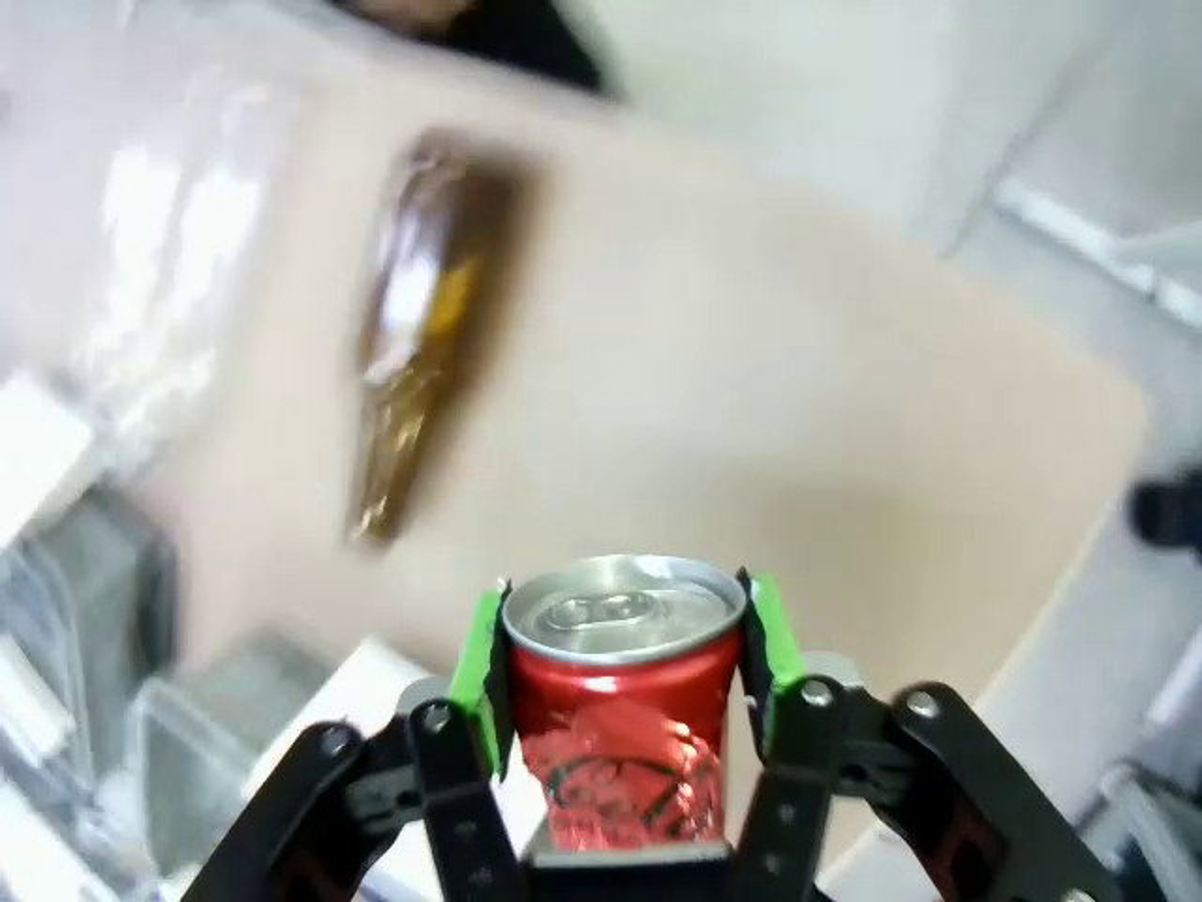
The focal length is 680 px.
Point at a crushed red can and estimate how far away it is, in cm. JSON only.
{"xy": [603, 694], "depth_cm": 12.4}
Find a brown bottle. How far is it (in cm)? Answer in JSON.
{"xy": [447, 220], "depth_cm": 27.9}
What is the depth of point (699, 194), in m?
0.28
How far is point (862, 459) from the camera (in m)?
0.27
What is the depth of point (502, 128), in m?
0.30
